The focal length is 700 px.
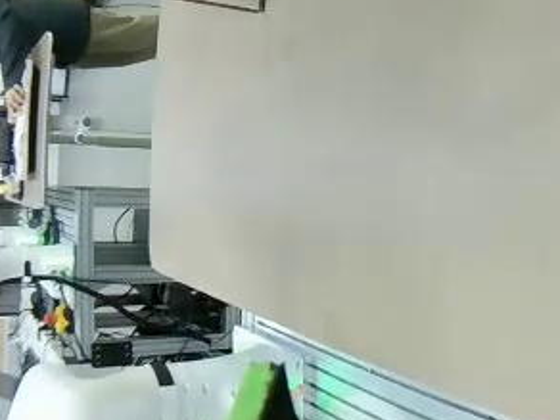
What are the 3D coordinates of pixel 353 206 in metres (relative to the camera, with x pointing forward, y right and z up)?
(0.659, 0.069, 0.003)

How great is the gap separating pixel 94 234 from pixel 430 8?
2.600 metres

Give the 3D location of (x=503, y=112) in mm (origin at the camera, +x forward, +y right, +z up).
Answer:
(488, 162, 71)

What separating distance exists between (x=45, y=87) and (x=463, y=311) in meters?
2.277

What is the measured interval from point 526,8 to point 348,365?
0.570m

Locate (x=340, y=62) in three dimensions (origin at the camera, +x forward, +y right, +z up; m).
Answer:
(0.692, 0.059, 0.149)

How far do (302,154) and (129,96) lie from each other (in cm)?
270.7

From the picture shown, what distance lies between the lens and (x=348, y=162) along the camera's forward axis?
26.43 inches

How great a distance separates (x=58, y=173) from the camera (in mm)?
3252

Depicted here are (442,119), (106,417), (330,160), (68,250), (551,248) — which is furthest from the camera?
(68,250)

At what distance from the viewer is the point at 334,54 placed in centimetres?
70.3

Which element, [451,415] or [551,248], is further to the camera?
[451,415]

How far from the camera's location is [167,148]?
1.134 m

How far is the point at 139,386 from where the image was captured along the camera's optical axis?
974 millimetres

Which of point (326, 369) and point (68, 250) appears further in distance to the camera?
point (68, 250)

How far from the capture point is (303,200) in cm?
74.6

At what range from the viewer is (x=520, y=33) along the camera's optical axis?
471 millimetres

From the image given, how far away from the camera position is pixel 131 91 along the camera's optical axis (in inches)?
130.21

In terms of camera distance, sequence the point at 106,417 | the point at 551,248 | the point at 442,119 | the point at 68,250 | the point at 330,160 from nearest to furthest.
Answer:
the point at 551,248 → the point at 442,119 → the point at 330,160 → the point at 106,417 → the point at 68,250

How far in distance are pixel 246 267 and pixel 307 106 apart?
229 millimetres

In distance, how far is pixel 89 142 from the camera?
3286 millimetres

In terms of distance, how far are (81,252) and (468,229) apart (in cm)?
257.8

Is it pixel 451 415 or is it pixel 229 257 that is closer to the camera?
pixel 451 415
